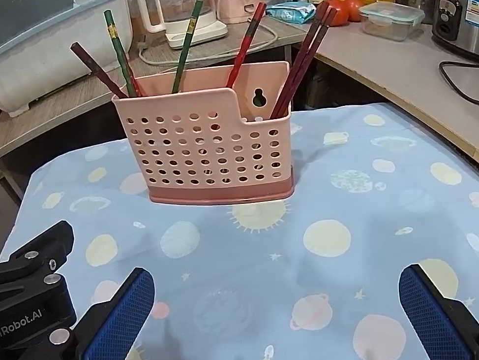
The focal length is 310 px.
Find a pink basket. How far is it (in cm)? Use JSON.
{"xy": [200, 145], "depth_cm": 30.8}
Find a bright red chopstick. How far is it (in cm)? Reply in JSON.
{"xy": [260, 7], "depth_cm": 27.3}
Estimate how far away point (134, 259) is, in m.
0.307
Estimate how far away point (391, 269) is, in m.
0.281
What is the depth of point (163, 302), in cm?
27.1
